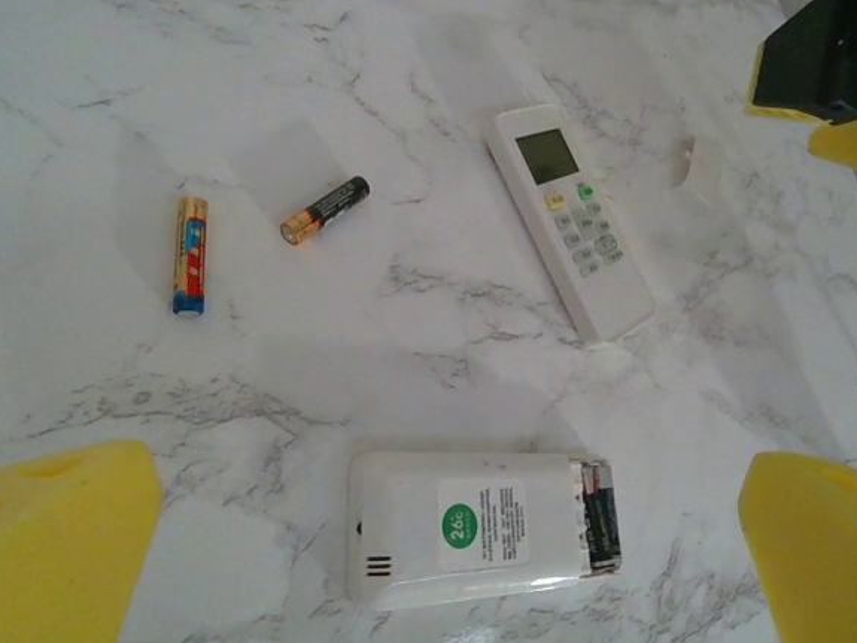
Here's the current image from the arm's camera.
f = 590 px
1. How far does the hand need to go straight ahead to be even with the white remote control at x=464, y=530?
7.6cm
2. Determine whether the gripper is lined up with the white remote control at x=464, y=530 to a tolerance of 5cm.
no
